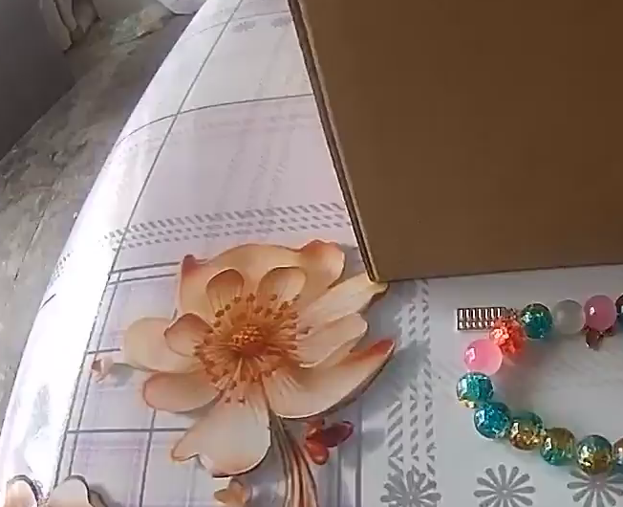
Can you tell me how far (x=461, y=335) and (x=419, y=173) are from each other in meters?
0.051

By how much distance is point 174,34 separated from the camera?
1506 mm

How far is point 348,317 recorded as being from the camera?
18.0 centimetres

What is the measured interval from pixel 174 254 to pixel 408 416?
0.110m

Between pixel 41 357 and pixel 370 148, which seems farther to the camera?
pixel 41 357

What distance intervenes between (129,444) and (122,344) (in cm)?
3.8

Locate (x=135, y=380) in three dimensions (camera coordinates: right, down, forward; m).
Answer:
(-0.059, 0.038, 0.184)

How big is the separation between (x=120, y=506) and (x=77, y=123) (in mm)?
1361

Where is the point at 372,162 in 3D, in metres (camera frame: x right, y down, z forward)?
(0.014, -0.023, 0.146)

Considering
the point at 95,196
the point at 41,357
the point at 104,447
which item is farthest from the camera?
the point at 95,196

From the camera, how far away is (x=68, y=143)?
4.276 ft

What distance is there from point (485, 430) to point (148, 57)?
1.513 m

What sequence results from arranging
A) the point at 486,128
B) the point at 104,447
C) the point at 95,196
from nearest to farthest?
the point at 486,128 < the point at 104,447 < the point at 95,196

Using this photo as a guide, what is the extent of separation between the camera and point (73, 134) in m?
1.324

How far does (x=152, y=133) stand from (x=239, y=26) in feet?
0.333

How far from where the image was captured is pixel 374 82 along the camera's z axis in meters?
0.127

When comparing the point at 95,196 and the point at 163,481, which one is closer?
the point at 163,481

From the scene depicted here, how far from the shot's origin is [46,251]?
106.6cm

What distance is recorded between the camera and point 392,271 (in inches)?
7.11

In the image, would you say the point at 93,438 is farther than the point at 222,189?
No

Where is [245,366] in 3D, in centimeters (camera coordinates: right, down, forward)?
(-2.1, 3.3, 17.7)

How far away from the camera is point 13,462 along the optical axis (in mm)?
182

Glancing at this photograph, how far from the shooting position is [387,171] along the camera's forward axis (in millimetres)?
148
